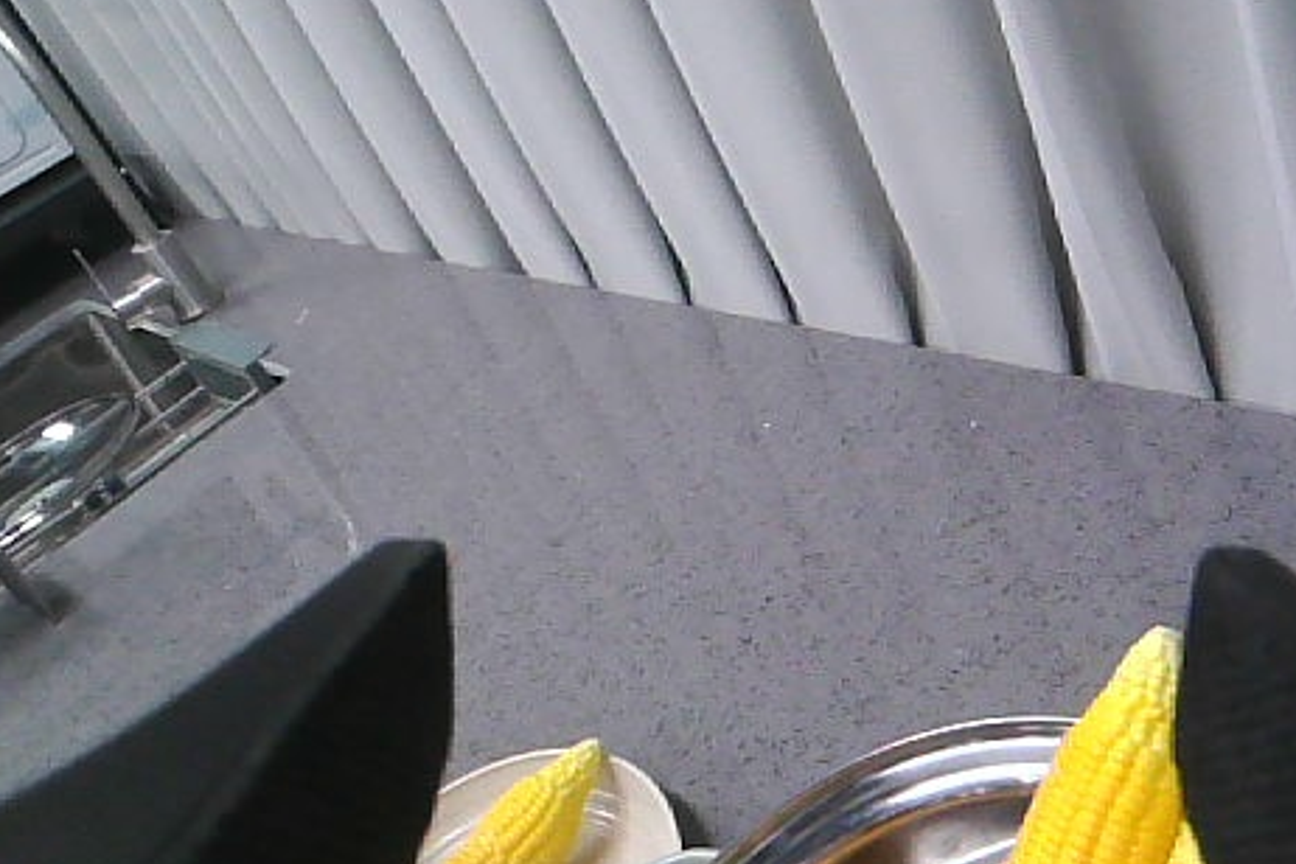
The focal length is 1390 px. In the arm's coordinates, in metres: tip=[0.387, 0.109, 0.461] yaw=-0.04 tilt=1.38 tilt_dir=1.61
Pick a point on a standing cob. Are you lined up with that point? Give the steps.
Standing cob: at (1067, 851)
Where the gripper would land if it went straight down: below the picture
Error right in the picture ≈ -0.020 m
Error up in the picture ≈ 0.156 m
Picture right, in the arm's axes = (cos(yaw), sin(yaw)) = (cos(-0.04), sin(-0.04)) = (0.999, -0.040)
Picture up, in the arm's axes = (-sin(yaw), cos(yaw)) = (0.040, 0.999)
Move = error right × picture right + error up × picture up = -0.020 × (0.999, -0.040) + 0.156 × (0.040, 0.999) = (-0.014, 0.157) m
Target = tip + move = (0.387, 0.109) + (-0.014, 0.157) = (0.373, 0.266) m
Distance to move = √((-0.014)² + 0.157²) = 0.158 m
Lined up (within 0.02 m)? 0.158 ≥ 0.02, so no
